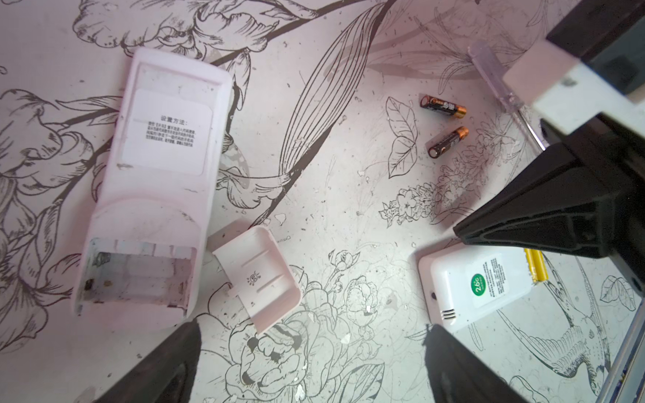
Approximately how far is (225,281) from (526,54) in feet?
0.635

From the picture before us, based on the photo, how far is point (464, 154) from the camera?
9.34 inches

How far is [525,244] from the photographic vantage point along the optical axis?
188mm

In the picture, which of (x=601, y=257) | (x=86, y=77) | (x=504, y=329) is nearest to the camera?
(x=86, y=77)

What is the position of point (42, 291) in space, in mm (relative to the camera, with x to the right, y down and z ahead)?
(-146, 44, 122)

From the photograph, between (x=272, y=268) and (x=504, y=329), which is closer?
(x=272, y=268)

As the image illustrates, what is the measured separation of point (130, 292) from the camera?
0.435ft

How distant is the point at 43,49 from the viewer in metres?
0.132

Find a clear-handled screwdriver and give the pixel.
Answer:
(495,80)

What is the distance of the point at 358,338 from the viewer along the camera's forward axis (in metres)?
0.180

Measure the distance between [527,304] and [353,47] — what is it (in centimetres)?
27.2

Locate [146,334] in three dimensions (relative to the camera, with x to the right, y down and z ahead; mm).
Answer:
(-100, 70, 137)

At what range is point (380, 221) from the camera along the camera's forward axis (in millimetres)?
198

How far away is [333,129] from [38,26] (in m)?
0.186

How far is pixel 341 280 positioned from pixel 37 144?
0.642ft

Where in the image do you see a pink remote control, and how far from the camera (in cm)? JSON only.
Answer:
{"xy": [151, 181], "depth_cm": 13.1}

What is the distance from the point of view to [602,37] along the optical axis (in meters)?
0.093

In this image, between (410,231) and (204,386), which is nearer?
(204,386)

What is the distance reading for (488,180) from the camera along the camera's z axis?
0.244 metres
